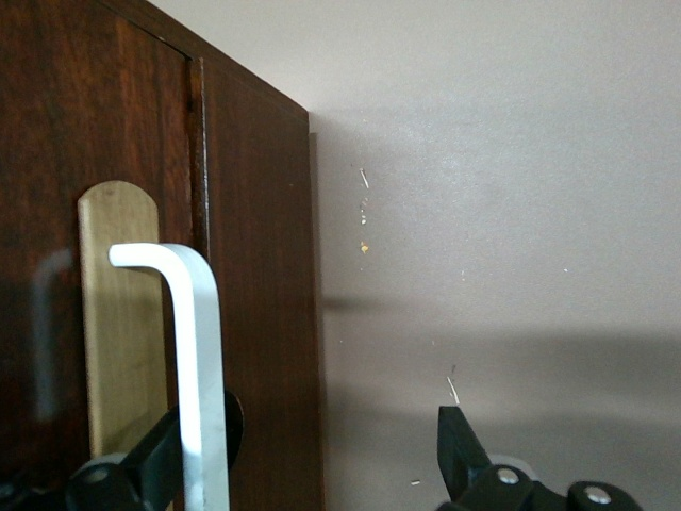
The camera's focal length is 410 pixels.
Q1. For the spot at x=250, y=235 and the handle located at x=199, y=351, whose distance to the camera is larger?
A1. Farther: the spot at x=250, y=235

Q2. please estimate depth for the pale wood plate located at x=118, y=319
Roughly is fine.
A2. Its depth is about 13 centimeters.

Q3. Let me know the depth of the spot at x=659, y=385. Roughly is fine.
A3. Maybe 21 centimeters.

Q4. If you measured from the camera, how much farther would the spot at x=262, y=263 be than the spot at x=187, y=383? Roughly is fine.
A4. Approximately 9 centimeters.

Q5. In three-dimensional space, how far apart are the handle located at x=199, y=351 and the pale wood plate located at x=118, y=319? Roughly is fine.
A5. 3 centimeters or so.

